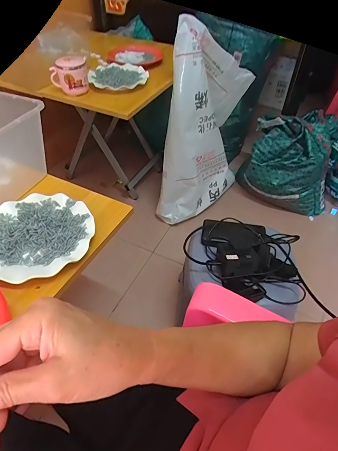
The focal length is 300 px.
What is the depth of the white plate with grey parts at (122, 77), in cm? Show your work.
Edges: (87, 76), (149, 76)
Actual size ≈ 18.5 cm
Size in pixels = 149 - 87 = 62 px
Depth = focal length × actual size / size in pixels = 300 × 18.5 / 62 = 89.5 cm
